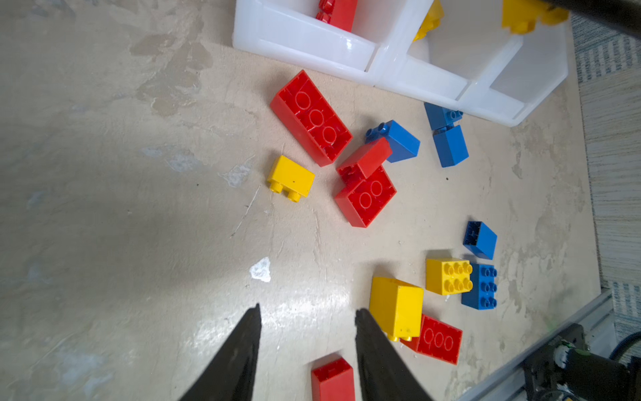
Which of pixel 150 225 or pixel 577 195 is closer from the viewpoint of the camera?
pixel 150 225

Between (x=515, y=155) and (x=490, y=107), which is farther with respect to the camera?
(x=515, y=155)

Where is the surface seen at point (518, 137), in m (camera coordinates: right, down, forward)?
(0.334, -0.085, 0.359)

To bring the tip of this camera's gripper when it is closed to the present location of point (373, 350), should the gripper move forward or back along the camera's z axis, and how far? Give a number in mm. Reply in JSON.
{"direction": "back", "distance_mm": 24}

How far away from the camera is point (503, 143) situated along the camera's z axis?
0.338 meters

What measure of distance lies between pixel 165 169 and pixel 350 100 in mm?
168

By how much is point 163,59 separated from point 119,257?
12.4cm

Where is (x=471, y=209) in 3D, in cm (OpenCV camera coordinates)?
(21.1, 1.9, 29.3)

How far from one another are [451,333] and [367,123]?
218 mm

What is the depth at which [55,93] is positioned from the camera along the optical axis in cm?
12.8

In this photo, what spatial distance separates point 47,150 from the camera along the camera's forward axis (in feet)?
0.412

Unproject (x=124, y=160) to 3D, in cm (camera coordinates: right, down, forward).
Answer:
(-11.6, -2.0, 14.0)

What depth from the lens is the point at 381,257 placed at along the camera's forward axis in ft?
0.732

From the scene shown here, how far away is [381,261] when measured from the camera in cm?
22.2

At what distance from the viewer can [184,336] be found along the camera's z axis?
5.80 inches

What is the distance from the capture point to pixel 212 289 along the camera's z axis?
0.156m

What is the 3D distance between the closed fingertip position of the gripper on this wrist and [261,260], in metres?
0.086

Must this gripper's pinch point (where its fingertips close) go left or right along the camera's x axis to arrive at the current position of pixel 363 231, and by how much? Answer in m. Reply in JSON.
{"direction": "right", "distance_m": 0.051}

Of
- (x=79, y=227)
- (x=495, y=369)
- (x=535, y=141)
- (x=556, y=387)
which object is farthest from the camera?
(x=535, y=141)

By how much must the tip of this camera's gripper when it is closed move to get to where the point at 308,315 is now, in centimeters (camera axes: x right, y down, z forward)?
(0.0, 4.3, 9.2)

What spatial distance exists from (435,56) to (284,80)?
19.7 cm

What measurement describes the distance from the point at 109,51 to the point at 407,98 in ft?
0.862

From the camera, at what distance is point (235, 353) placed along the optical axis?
0.069 meters

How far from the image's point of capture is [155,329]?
0.462 feet

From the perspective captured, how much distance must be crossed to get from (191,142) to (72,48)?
7.9cm

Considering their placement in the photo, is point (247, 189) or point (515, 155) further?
point (515, 155)

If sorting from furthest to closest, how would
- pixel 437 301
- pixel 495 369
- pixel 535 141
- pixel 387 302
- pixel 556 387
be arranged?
pixel 535 141
pixel 556 387
pixel 495 369
pixel 437 301
pixel 387 302
